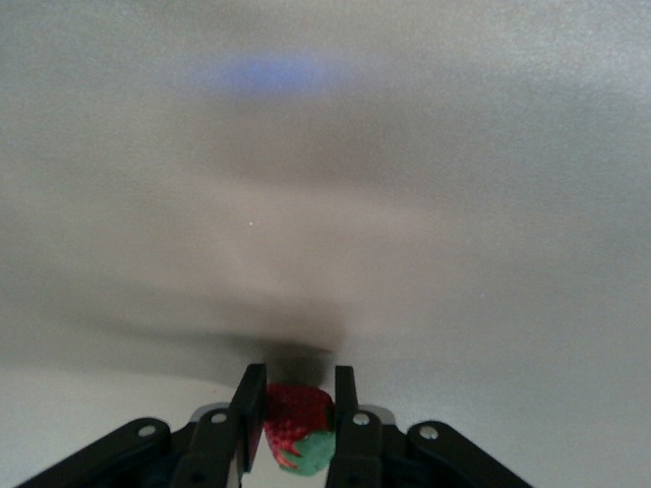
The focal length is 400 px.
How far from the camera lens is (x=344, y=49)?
10.7cm

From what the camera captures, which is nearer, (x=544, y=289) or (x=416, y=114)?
(x=416, y=114)

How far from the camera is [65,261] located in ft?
0.440

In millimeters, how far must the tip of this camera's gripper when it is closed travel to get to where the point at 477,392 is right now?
78

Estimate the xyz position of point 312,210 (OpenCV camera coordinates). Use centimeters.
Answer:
(-0.5, -1.1, 12.9)

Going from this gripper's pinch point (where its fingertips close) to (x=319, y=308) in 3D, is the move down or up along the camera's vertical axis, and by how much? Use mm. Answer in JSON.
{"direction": "up", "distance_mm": 36}

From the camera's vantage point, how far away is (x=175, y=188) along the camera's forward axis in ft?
0.405

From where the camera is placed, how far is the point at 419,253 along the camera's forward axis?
0.453ft

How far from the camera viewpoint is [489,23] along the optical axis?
0.344 feet

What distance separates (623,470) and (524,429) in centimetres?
6.9

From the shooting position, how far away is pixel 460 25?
10.5 centimetres

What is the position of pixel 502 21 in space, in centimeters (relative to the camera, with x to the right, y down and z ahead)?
(4.7, -6.0, 10.5)

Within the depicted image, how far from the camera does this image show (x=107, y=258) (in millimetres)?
134

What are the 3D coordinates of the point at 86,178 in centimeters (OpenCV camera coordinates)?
(-7.5, -2.1, 12.1)

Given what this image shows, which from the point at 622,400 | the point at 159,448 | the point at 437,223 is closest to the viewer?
the point at 159,448

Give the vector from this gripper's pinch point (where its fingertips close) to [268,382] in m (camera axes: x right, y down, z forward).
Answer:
(-0.014, -0.002, 0.001)

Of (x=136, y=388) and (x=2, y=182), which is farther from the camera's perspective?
(x=136, y=388)

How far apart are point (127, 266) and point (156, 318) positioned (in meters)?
0.023

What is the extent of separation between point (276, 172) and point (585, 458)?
21.1 cm

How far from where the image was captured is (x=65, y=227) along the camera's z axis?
0.128 metres

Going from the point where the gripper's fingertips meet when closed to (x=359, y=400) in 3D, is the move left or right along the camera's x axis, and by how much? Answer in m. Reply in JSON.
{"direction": "right", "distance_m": 0.025}

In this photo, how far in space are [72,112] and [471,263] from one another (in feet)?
0.444

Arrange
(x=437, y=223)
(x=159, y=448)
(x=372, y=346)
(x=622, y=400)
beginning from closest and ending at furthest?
(x=159, y=448), (x=437, y=223), (x=372, y=346), (x=622, y=400)

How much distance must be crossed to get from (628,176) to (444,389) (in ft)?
0.351

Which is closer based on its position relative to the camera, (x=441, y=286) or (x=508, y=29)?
(x=508, y=29)

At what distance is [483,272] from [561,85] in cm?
6.5

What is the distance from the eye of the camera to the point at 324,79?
110 millimetres
